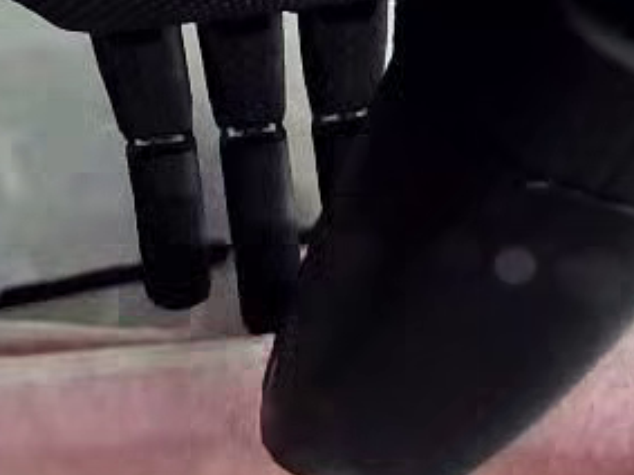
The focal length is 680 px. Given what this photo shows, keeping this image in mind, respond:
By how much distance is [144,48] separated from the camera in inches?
4.90

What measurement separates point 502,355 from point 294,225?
0.272ft

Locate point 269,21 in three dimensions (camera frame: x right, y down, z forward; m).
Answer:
(-0.009, -0.039, 0.123)

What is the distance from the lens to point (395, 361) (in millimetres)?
69

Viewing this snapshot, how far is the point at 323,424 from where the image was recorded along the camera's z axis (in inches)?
3.22

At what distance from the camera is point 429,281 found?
0.061 metres

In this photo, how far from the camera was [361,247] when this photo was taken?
65 mm

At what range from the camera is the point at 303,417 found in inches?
3.31

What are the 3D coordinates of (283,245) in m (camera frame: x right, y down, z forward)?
(-0.007, 0.002, 0.139)

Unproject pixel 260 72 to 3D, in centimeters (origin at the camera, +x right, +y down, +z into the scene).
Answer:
(-1.1, -3.2, 13.2)

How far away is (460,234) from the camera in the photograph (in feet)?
0.187

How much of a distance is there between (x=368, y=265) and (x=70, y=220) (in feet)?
0.475

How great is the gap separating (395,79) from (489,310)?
0.022 metres

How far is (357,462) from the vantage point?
0.084 m

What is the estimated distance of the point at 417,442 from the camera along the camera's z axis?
0.076 m
